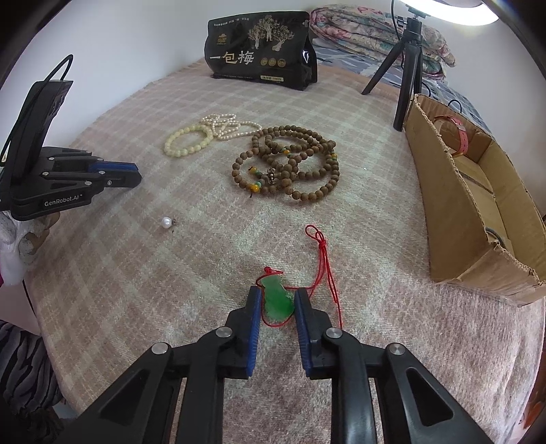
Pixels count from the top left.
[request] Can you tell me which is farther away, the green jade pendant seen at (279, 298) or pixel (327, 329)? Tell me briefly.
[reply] The green jade pendant seen at (279, 298), by depth.
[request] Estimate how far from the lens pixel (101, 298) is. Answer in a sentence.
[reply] It's roughly 120mm from the lens.
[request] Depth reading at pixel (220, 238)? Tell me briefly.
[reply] Estimated at 145mm.
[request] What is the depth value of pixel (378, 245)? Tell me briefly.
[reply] Approximately 140mm.
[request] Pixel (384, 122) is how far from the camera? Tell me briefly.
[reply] 239mm or so.
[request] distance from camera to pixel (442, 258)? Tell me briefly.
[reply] Maybe 112mm.
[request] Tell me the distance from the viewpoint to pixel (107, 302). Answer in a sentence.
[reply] I'd say 119mm.
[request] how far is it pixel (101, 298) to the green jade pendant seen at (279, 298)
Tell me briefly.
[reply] Estimated: 142mm.
